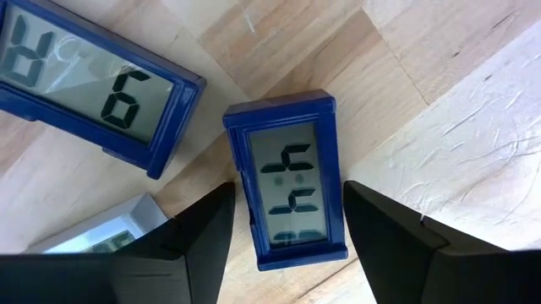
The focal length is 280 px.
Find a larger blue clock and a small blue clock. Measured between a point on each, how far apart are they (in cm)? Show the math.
Larger blue clock: at (93, 80), depth ≈ 8.3 cm
Small blue clock: at (291, 182), depth ≈ 9.7 cm
Difference in the image plane ≈ 6.9 cm
Depth difference = 9.7 - 8.3 = 1.4 cm
Total distance = √(difference in the image plane² + depth difference²) = √(6.9² + 1.4²) = 7.0 cm
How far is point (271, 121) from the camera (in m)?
0.09
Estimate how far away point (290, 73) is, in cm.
9.8
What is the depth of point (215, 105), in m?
0.10
